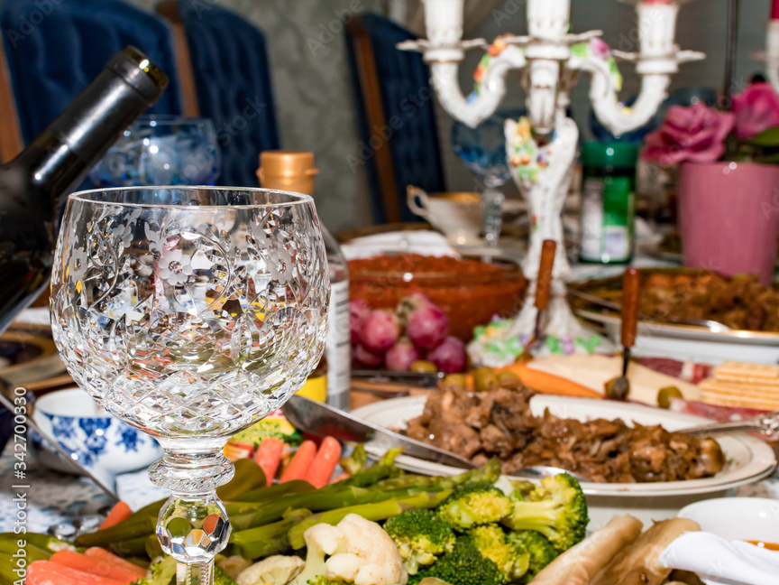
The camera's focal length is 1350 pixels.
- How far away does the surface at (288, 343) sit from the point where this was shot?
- Approximately 0.706 m
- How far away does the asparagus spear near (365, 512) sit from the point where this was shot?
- Approximately 0.841 m
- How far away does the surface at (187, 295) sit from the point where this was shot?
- Approximately 0.686 m
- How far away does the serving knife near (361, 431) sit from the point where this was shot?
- Approximately 0.964 m
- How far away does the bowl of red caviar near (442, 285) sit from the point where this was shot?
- Approximately 1.298 m
